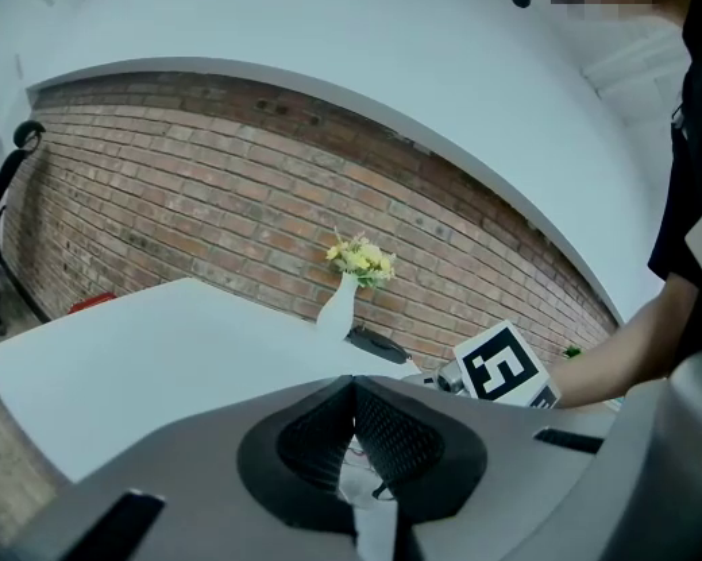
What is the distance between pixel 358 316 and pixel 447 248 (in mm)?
392

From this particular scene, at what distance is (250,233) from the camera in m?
0.58

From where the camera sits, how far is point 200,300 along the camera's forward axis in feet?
1.56

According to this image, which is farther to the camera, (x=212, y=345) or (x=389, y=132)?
(x=389, y=132)

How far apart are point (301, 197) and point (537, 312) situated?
1.18m

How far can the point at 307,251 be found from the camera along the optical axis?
0.61m

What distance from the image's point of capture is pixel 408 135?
1.759 ft

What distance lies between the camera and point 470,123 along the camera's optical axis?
475 mm

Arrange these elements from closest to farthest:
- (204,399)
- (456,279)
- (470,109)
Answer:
(204,399)
(470,109)
(456,279)

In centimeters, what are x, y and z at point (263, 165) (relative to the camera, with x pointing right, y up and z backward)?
(-26.8, 35.6, -54.9)

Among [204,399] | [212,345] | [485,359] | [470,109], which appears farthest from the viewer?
[470,109]

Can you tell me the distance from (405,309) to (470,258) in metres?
0.32

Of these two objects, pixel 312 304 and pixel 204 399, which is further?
pixel 312 304

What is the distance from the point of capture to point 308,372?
0.40 m

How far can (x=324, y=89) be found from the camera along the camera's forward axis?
0.44m

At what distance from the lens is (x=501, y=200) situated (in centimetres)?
67.5

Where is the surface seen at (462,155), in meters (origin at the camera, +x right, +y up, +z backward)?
(0.339, 0.380, -0.518)

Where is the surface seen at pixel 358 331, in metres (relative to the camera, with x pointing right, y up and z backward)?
(0.022, -0.151, -0.596)

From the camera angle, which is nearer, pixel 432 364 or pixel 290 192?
pixel 290 192

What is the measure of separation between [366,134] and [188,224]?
647 millimetres

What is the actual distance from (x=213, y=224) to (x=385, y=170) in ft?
1.88

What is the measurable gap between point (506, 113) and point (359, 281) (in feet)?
2.56

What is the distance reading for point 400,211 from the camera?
0.63 meters
